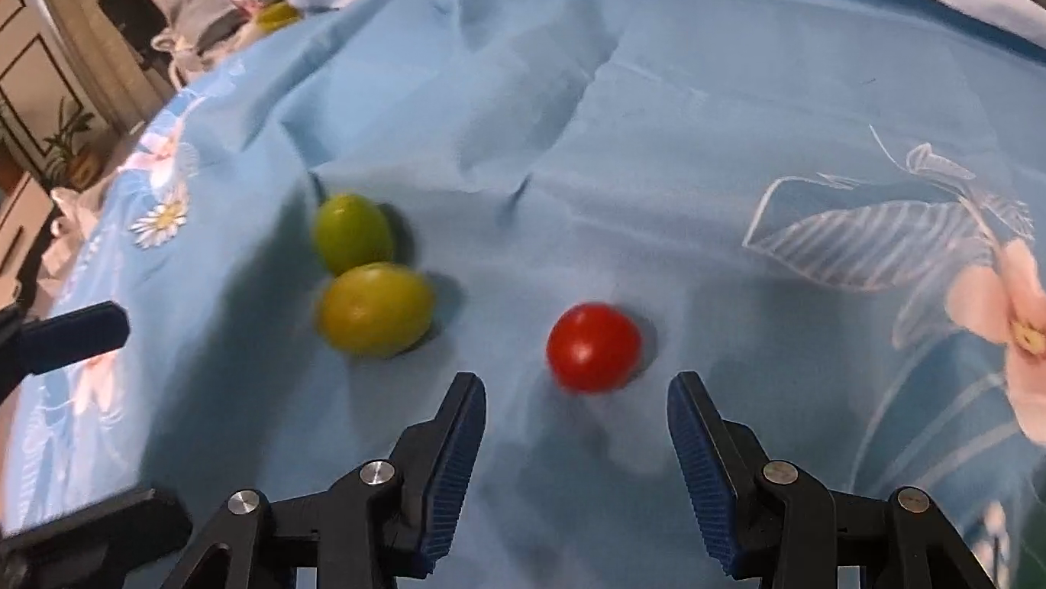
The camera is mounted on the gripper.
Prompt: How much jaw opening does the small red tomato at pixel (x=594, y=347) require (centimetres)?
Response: The small red tomato at pixel (x=594, y=347): about 3.0 centimetres.

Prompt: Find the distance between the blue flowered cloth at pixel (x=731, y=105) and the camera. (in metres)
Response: It's roughly 0.216 metres from the lens.

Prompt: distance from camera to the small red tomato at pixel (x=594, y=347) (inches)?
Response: Roughly 5.5 inches.

